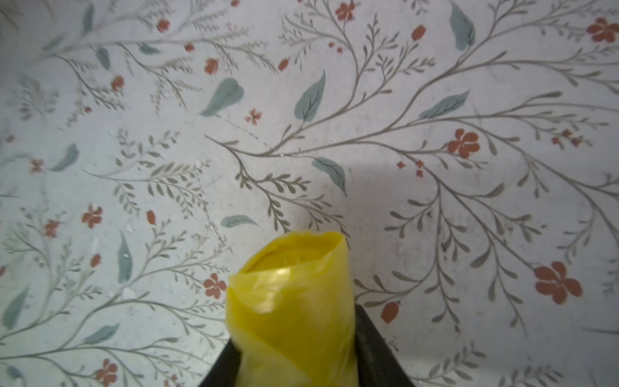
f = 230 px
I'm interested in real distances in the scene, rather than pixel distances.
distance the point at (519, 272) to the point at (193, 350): 185 millimetres
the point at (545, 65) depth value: 126 millimetres
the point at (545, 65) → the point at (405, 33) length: 77 millimetres
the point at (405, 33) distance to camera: 140 millimetres
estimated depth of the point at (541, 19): 129 millimetres
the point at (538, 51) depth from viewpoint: 127 millimetres
